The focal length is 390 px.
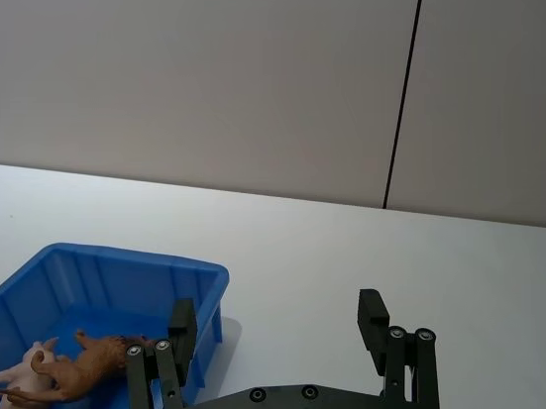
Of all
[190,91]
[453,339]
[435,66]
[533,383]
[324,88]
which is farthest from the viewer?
[190,91]

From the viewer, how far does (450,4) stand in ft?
1.368

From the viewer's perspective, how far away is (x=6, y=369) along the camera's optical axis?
1.017 ft

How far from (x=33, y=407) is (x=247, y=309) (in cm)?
19.1

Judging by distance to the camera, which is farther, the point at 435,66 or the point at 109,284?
the point at 435,66

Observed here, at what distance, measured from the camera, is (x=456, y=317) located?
37.9 centimetres

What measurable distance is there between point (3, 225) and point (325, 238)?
0.425m

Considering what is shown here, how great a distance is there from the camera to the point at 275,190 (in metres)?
0.583

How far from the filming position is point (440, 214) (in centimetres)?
54.3

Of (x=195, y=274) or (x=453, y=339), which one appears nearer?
(x=195, y=274)

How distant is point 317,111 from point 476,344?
318 mm

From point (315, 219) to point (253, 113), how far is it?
16.6 centimetres

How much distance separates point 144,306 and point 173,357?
0.802ft

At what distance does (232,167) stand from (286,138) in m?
0.097

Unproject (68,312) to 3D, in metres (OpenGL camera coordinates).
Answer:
(-0.200, -0.106, -0.375)

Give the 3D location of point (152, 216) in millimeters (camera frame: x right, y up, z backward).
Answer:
(-165, -16, -530)

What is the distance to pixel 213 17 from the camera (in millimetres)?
477

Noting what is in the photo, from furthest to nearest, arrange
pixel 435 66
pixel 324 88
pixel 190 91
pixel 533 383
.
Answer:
pixel 190 91 > pixel 324 88 > pixel 435 66 > pixel 533 383

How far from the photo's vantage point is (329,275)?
1.414ft

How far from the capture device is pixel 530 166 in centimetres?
47.9

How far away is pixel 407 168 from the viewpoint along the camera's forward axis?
52.0cm

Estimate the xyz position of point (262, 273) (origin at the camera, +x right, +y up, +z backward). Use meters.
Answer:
(-0.012, -0.077, -0.434)
